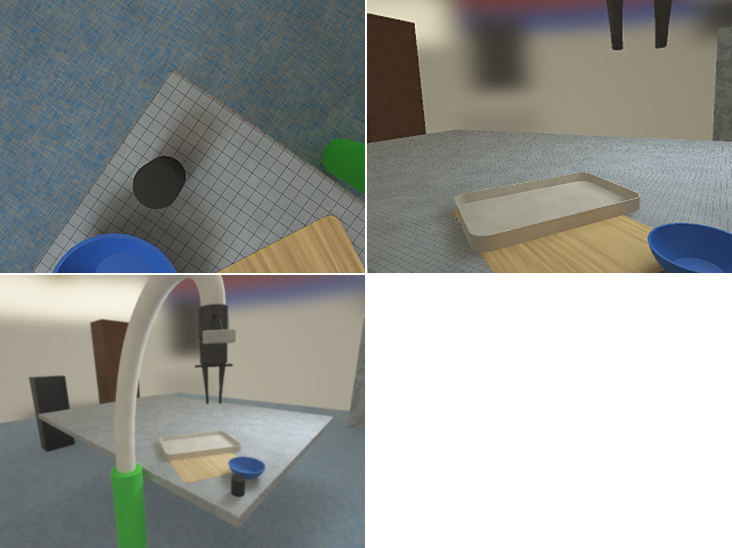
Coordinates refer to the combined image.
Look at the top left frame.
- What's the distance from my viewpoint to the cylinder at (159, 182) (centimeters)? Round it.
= 32
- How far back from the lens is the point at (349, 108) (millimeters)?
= 997
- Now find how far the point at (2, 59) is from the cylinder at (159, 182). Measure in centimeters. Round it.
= 89
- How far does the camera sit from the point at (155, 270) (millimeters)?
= 364
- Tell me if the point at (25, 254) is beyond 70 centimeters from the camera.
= Yes.
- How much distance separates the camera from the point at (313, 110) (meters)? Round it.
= 1.01
